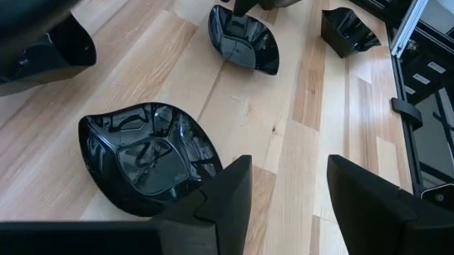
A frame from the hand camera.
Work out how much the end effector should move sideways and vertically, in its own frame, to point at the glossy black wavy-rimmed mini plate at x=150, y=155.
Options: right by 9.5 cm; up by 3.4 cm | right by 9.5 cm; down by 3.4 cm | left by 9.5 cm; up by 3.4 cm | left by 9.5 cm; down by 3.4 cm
left by 9.5 cm; down by 3.4 cm

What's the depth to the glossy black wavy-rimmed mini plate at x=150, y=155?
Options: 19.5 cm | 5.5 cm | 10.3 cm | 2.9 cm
19.5 cm

